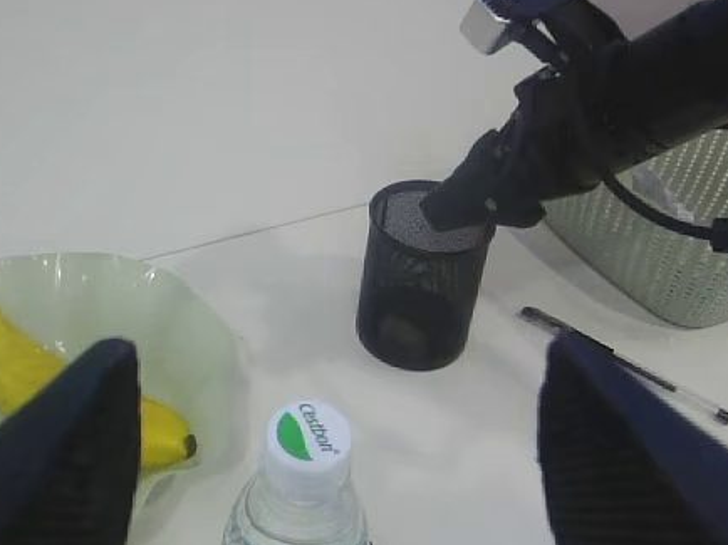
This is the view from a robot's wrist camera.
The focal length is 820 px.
| estimated width of the bottle cap located at (x=307, y=450) | 3 cm |
| line length the yellow banana located at (x=0, y=358) to the bottle cap located at (x=307, y=450) | 28 cm |
| closer: the yellow banana located at (x=0, y=358) or the basket located at (x=720, y=173) | the yellow banana |
